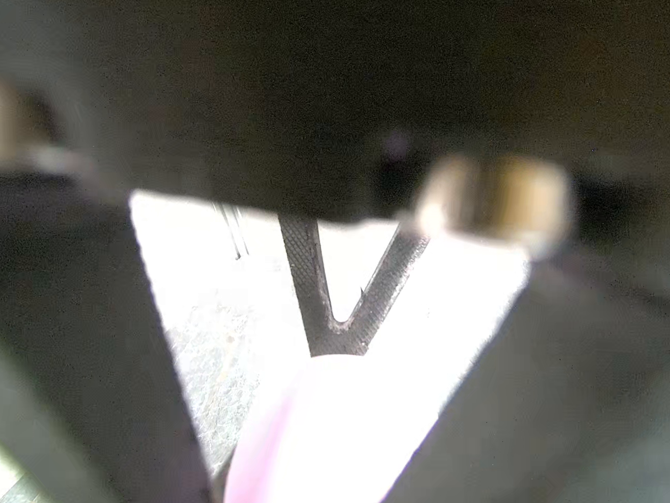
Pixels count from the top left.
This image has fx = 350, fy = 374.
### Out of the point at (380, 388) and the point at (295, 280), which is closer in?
point at (380, 388)

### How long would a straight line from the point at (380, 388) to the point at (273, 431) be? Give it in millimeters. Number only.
24

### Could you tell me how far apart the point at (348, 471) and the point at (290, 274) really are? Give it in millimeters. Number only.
53

